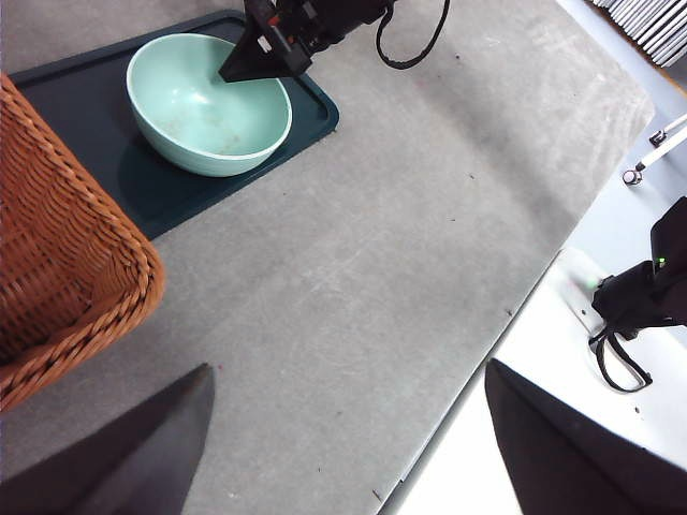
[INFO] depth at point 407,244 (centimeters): 46.1
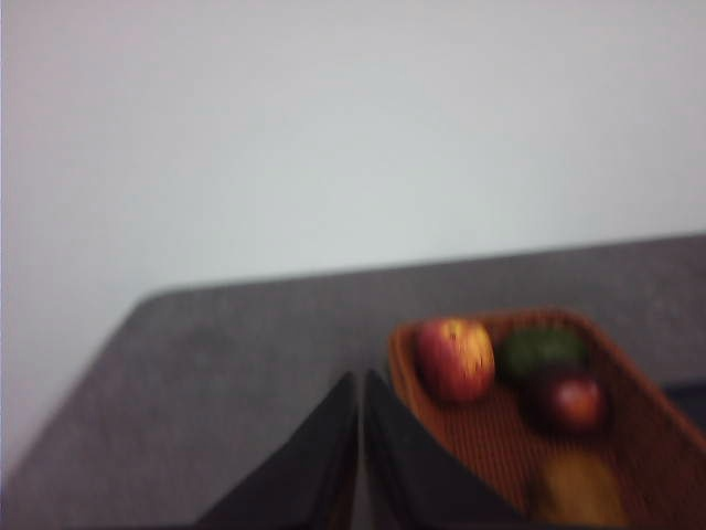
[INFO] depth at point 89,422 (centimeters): 49.4
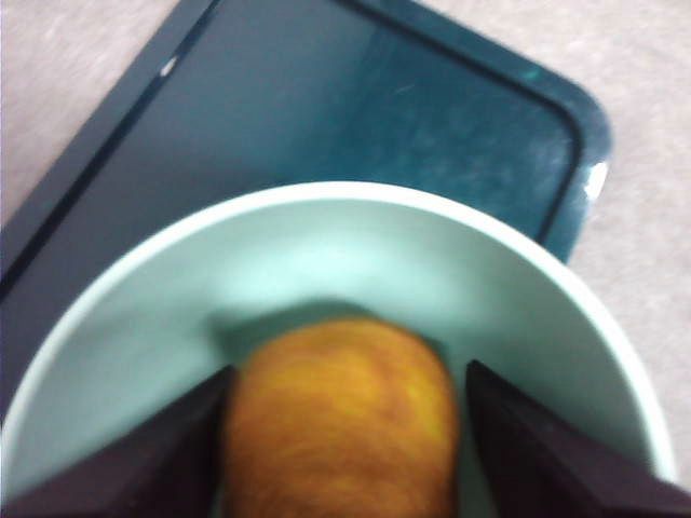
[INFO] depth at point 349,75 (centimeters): 18.2
